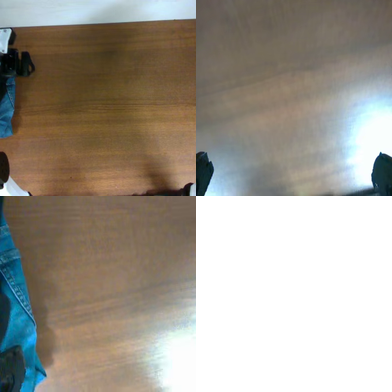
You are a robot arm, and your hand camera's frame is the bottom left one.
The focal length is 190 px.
**Question:** Align with the denim at [18, 314]: left or right?
**Answer:** left

